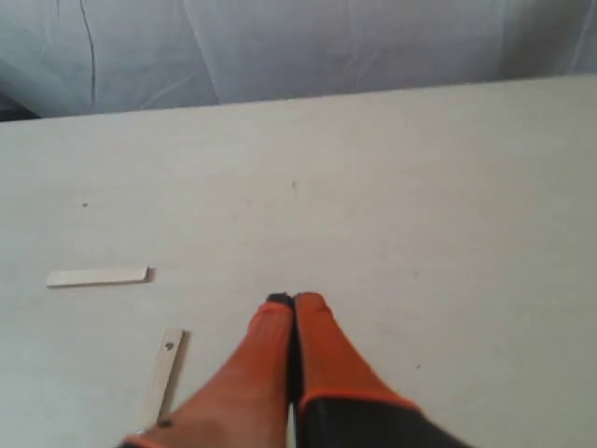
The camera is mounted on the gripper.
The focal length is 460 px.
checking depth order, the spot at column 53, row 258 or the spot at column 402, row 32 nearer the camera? the spot at column 53, row 258
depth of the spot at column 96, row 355 44.0 cm
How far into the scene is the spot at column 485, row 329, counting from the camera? 40.2 cm
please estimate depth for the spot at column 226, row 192 56.7 cm
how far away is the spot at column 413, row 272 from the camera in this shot 45.2 cm
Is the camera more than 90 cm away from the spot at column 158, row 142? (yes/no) no
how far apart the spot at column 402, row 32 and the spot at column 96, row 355 59.2 cm
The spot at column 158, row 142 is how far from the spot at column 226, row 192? 16.1 cm
